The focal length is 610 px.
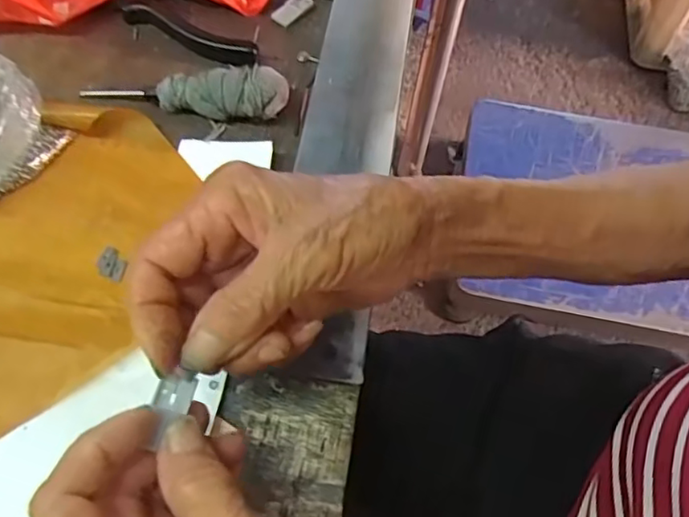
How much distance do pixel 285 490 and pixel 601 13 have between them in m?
1.662

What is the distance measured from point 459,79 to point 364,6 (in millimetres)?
1050

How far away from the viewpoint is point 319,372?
28.2cm

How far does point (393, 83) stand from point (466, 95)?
1.058m

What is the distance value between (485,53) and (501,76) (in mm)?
77

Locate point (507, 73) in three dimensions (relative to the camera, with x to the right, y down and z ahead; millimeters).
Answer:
(375, -427, 1418)

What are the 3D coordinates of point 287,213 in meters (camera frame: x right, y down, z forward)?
(-0.020, -0.016, 0.215)

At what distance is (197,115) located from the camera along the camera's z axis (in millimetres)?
358

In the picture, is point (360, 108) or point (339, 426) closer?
point (339, 426)

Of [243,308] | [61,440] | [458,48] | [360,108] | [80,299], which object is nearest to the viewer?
[243,308]

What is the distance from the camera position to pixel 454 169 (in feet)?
4.057

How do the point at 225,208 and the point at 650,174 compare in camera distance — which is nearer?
the point at 225,208

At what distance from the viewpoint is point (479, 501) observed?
35.7 centimetres

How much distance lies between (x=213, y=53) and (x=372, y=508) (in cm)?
29.4

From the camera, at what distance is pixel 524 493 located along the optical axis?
0.352 metres

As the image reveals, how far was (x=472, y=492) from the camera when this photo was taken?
0.360 meters

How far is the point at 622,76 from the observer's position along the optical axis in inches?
54.75

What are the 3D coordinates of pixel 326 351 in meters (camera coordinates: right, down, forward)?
(-0.008, 0.044, 0.288)

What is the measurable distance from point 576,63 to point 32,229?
4.540ft

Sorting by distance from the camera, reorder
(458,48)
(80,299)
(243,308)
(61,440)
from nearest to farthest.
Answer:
(243,308), (61,440), (80,299), (458,48)

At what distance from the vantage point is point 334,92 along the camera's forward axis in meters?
0.371

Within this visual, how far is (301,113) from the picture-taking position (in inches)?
14.39

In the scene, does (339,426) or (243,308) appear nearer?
(243,308)
